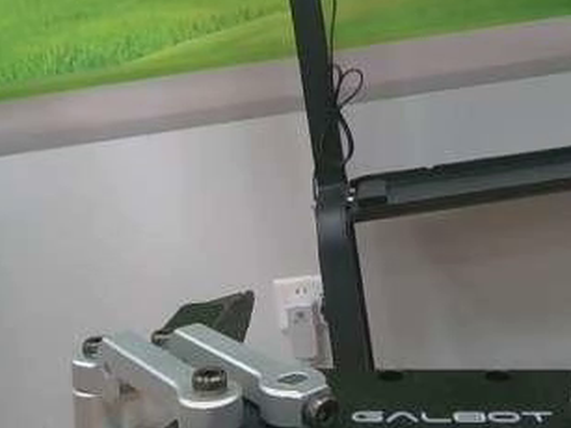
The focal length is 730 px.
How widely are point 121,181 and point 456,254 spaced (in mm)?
541

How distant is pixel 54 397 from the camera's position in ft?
4.233

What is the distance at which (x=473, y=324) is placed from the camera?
3.806 feet

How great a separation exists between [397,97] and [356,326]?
0.391 metres

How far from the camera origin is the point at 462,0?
3.484ft

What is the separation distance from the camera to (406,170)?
42.37 inches

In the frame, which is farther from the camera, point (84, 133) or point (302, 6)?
point (84, 133)

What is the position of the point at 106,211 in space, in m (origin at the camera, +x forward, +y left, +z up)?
(1.213, 0.279, 0.008)

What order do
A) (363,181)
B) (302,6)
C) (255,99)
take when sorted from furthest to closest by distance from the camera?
(255,99), (363,181), (302,6)

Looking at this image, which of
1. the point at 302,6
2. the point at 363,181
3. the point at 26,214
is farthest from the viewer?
the point at 26,214

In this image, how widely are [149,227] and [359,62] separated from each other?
1.394 feet

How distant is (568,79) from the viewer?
1.061m

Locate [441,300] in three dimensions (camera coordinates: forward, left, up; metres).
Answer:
(1.160, -0.250, -0.138)

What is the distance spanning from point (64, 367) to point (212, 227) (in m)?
0.323

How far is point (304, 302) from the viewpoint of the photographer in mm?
1180

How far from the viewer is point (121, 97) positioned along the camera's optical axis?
117.2cm

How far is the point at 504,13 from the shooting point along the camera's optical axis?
105.6cm

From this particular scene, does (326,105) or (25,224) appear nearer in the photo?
(326,105)

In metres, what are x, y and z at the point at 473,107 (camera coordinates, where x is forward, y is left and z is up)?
(1.092, -0.290, 0.165)

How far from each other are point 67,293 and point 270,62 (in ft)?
1.634

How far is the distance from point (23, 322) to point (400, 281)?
2.020 feet

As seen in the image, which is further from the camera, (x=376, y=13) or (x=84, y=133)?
(x=84, y=133)

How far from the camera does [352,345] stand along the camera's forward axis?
89.5 cm
